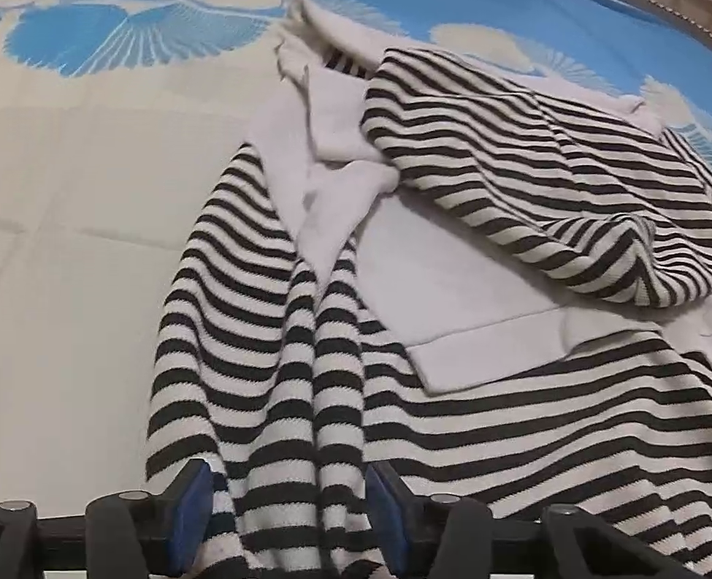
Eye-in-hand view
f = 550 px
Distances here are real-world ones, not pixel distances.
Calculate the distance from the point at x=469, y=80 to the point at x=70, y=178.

My estimate is 29.0 centimetres.

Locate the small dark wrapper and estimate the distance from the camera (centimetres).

I'd need a view that shows the small dark wrapper, and this one doesn't.

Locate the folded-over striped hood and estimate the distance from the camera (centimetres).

x=547, y=182, 34.7 centimetres

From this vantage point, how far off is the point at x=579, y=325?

Looks like 28.5 centimetres.

